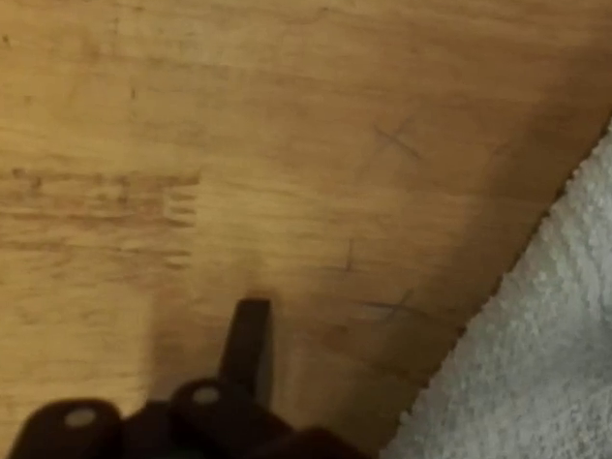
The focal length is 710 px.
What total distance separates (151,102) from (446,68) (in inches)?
2.62

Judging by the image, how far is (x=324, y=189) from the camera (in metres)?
0.16

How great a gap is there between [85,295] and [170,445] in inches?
2.47

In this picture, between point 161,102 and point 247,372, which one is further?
point 161,102

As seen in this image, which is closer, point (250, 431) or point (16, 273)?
point (250, 431)

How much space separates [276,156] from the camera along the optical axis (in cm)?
16.1

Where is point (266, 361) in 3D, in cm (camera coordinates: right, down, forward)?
(-0.8, 2.6, 14.0)

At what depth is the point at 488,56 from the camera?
0.16 meters

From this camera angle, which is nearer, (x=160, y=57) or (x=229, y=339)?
(x=229, y=339)

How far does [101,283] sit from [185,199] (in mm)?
27

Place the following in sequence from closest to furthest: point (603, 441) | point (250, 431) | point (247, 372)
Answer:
point (250, 431) < point (247, 372) < point (603, 441)

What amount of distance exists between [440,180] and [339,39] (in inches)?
1.54

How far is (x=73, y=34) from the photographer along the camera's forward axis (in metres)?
0.16

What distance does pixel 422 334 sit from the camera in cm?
16.4

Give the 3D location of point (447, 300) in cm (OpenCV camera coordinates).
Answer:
(3.3, 1.6, 16.3)

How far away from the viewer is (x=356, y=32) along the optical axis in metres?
0.16

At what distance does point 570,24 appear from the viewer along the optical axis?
158 millimetres

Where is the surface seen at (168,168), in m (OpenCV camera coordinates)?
(-0.031, -0.014, 0.161)

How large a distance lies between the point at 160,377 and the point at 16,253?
0.04 m

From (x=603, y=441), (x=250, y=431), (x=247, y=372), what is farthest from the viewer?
(x=603, y=441)

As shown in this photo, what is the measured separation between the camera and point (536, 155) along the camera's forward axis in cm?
16.0

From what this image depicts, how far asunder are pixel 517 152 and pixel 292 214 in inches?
2.09

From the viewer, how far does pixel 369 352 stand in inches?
6.46
